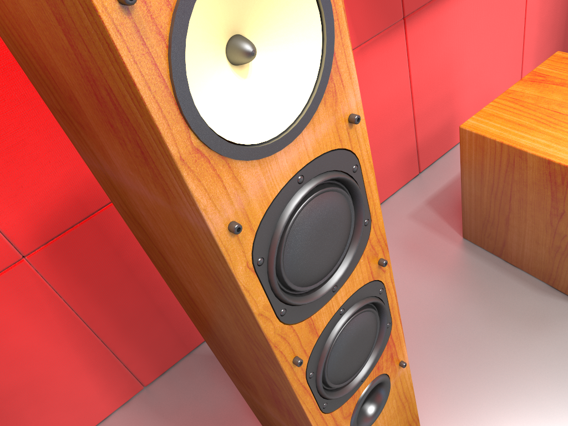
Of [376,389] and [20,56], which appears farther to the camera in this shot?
[376,389]

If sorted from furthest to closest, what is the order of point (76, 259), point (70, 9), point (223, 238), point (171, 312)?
point (171, 312) → point (76, 259) → point (223, 238) → point (70, 9)

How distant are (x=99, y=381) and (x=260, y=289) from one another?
844 millimetres

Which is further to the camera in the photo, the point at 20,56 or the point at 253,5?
the point at 20,56

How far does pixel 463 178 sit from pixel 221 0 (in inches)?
37.3

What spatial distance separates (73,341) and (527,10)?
155cm

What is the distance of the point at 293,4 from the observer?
387 mm

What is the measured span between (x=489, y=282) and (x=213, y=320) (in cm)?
82

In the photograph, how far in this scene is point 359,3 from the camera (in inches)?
43.4

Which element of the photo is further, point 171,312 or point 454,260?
point 454,260

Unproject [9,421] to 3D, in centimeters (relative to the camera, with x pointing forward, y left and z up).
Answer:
(103, 58, -44)

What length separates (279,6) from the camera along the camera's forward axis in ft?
1.26

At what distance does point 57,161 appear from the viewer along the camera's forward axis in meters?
0.86

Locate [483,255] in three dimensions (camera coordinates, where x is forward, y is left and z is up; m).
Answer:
(1.25, -0.51, -0.11)

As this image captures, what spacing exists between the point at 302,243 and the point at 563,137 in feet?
2.43

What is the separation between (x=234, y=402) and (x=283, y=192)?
0.84 metres

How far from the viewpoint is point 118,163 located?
0.45 metres

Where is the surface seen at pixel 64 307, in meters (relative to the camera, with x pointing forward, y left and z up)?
(0.99, 0.44, -0.19)

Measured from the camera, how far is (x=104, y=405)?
3.85 ft

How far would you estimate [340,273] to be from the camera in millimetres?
551

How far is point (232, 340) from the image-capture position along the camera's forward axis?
0.62 m

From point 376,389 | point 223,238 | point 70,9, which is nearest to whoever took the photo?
point 70,9

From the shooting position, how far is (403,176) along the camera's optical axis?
149 cm
